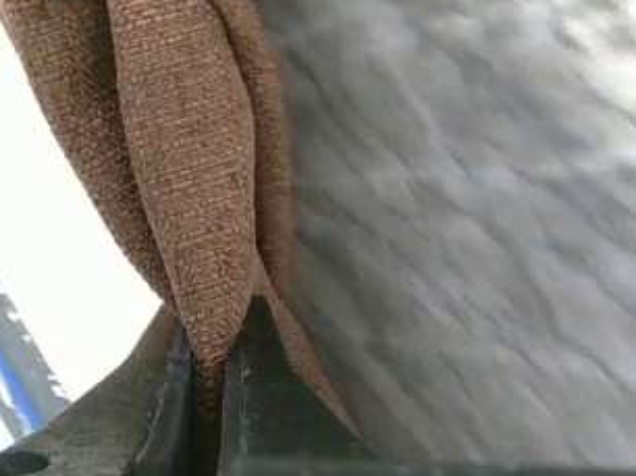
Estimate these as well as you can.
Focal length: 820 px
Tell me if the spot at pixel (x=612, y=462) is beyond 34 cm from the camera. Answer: no
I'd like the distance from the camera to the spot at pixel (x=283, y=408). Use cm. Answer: about 9.2 cm
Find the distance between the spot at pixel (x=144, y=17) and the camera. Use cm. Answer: about 11.9 cm
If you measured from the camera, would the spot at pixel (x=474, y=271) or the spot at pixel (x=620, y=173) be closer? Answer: the spot at pixel (x=620, y=173)
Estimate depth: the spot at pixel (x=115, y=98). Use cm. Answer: about 13.1 cm
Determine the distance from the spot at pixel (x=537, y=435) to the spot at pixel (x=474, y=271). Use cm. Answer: about 3.2 cm
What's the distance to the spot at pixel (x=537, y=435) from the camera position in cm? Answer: about 14.9 cm
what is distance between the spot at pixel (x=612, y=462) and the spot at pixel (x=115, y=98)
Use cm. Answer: about 10.1 cm
